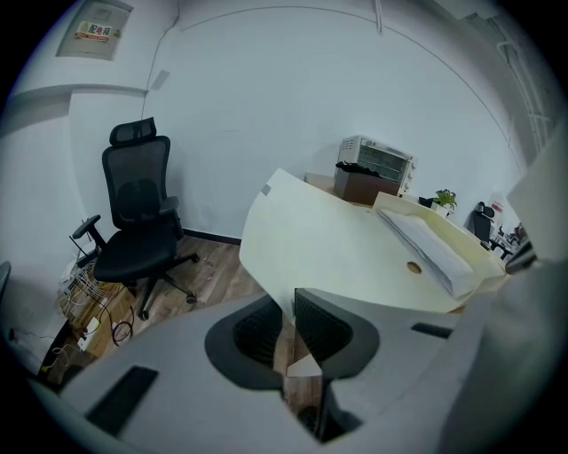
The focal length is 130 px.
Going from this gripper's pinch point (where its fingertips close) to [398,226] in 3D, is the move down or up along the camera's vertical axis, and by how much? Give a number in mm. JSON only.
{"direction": "up", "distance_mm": 49}

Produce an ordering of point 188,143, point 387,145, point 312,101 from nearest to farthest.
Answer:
point 387,145 → point 312,101 → point 188,143

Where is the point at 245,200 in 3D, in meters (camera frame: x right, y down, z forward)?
(-0.329, -0.194, 1.057)

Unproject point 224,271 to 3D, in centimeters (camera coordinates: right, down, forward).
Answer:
(-49.9, 39.0, 100.9)

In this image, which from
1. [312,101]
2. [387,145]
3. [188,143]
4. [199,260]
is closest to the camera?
[387,145]

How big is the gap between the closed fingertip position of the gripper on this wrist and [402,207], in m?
0.404

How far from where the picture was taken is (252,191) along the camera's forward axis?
3.326ft

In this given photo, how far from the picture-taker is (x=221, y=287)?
0.882m

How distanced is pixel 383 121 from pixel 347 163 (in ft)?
2.522

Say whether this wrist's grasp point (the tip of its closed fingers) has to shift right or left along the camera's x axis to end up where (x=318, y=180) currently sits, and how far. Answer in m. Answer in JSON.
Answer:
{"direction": "right", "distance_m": 0.164}

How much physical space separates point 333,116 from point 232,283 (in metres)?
1.373

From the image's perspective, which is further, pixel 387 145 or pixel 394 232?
pixel 387 145

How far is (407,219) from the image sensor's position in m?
0.310

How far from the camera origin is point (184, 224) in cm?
126.0

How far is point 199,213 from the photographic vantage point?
1163 millimetres

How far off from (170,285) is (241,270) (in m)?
0.588

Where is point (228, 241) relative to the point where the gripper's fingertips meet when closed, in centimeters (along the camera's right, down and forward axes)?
(-58.6, 12.1, 117.3)

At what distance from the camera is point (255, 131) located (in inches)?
31.18

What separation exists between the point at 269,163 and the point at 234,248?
2.804 feet

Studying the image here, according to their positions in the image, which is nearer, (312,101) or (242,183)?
(312,101)

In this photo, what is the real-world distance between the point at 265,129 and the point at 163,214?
788 millimetres

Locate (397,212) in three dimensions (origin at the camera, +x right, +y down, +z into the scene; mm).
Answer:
(329, -36, 328)

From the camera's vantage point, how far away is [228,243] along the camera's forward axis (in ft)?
4.260

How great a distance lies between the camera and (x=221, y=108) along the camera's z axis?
0.712 meters

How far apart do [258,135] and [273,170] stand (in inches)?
10.60

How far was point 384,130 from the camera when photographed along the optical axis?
2.253 feet

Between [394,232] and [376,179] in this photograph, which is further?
[376,179]
